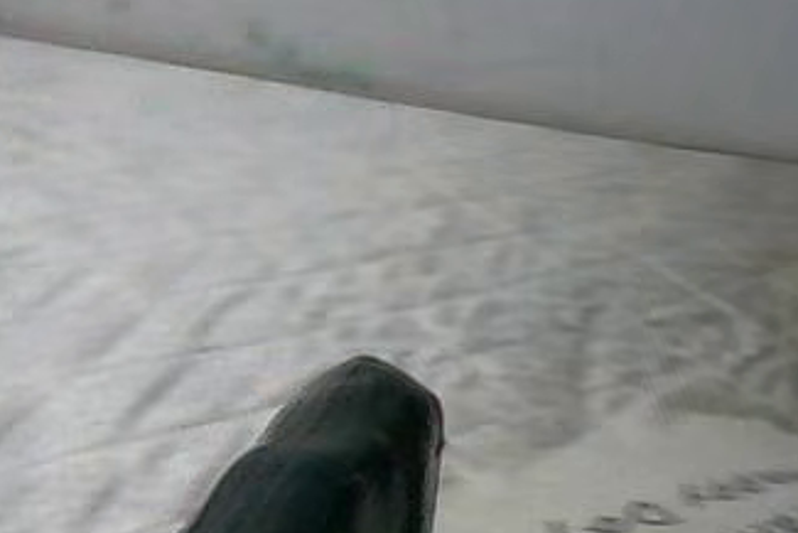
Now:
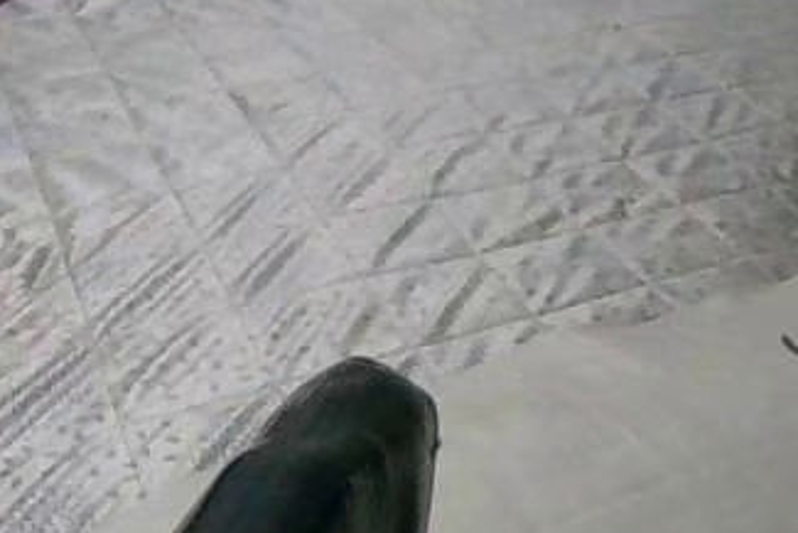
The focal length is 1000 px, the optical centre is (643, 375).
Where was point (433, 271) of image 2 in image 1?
[189, 436]
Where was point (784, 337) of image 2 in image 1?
[556, 522]
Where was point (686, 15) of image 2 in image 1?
[472, 160]
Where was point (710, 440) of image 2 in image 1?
out of view
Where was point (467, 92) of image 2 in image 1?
[238, 236]
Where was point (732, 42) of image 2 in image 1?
[518, 188]
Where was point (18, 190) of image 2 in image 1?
out of view
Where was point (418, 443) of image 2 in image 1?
on the gripper
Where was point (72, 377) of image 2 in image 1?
out of view
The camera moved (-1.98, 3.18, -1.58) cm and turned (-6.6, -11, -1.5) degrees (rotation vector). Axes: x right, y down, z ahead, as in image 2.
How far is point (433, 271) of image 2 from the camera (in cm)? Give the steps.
Match in image 1: (189, 436)
Lens distortion: small
With the camera's turn undone = (189, 436) rotated by (6.6, 11, 1.5) degrees = (405, 311)
Disparity in y = 311 - 271 = 40 px
Pixels from centre = 311 - 375 = -64 px
Depth = (focal length × move down - pixels from centre × move ahead) / disparity = (1000 × 3.18 - (-64) × (-1.58)) / 40 = (3180 - 101.12) / 40 = 3078.88 / 40 = 77.0 cm
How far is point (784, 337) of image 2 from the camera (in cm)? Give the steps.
Match in image 1: (556, 522)
Lens distortion: small
With the camera's turn undone = (556, 522) rotated by (6.6, 11, 1.5) degrees = (746, 406)
Disparity in y = 406 - 337 = 69 px
Pixels from centre = 406 - 375 = 31 px
Depth = (focal length × move down - pixels from centre × move ahead) / disparity = (1000 × 3.18 - 31 × (-1.58)) / 69 = (3180 - (-48.98)) / 69 = 3228.98 / 69 = 46.8 cm
